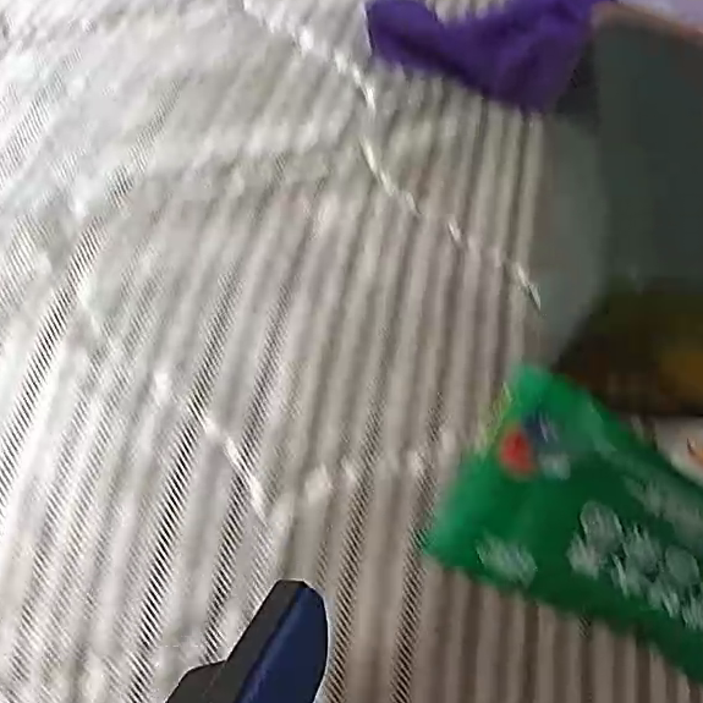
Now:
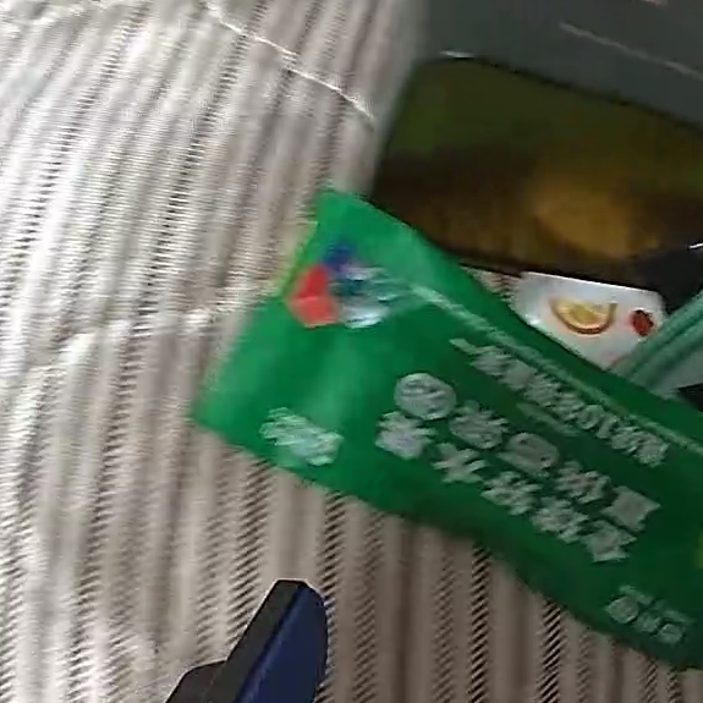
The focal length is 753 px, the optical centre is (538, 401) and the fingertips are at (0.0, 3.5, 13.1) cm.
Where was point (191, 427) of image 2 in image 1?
[418, 553]
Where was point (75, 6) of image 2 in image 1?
[261, 173]
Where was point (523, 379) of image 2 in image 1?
[676, 513]
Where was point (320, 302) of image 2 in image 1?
[524, 457]
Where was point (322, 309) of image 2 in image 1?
[525, 462]
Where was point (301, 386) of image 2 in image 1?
[506, 520]
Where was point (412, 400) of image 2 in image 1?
[590, 527]
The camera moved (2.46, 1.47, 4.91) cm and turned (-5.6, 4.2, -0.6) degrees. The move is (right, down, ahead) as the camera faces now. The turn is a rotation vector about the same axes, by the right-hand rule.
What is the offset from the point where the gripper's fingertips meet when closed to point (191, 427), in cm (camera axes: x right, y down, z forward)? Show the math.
In image 1: (418, 553)
Lens distortion: too large to triangulate
Depth by eye ≈ 14.0 cm
Right of the camera ≈ -7.0 cm
Down from the camera ≈ 0.5 cm
From the fingertips = (right, down, depth) − fingertips = (-7.0, 0.5, 14.0) − (0.0, 3.5, 13.1) = (-7.0, -3.0, 0.9) cm
If I closed now, would that point be between the fingertips? no
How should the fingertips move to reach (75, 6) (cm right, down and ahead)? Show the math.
In image 1: (261, 173)
Lens distortion: too large to triangulate
Depth by eye ≈ 15.9 cm
Right of the camera ≈ -12.9 cm
Down from the camera ≈ -11.0 cm
From the fingertips = (right, down, depth) − fingertips = (-12.9, -11.0, 15.9) − (0.0, 3.5, 13.1) = (-12.9, -14.5, 2.8) cm
If I closed now, would that point be between the fingertips? no
